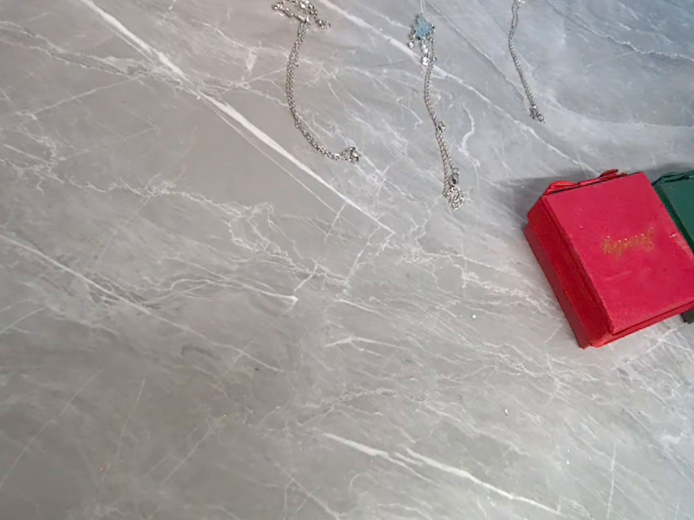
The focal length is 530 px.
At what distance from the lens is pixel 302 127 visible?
329 mm

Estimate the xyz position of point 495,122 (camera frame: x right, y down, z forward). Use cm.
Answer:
(10.7, -9.1, 36.4)

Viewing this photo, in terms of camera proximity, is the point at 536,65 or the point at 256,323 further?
the point at 536,65

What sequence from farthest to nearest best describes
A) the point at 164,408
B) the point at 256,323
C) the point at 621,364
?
the point at 621,364
the point at 256,323
the point at 164,408

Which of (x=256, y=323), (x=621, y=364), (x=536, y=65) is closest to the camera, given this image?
(x=256, y=323)

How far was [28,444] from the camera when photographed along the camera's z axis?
0.758 ft

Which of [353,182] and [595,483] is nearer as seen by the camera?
[595,483]

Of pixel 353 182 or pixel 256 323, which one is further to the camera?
pixel 353 182

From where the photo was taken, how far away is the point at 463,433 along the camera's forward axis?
0.26 m

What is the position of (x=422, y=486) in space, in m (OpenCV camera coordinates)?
(0.037, 0.102, 0.245)

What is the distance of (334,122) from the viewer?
33.6 cm

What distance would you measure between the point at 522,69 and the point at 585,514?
29.8cm

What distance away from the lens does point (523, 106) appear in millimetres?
377

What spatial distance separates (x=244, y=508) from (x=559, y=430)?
0.16 m

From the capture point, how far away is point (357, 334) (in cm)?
27.5

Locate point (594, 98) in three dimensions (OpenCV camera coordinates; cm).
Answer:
(19.7, -12.0, 39.8)

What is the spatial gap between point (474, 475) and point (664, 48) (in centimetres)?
41.4

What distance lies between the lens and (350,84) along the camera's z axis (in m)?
0.35

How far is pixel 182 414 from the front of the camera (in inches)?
9.63

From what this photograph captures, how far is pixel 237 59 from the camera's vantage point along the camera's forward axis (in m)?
0.34

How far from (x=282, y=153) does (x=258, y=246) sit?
6.0 cm

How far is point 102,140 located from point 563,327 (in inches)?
10.68

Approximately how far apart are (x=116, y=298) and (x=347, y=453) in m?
0.13
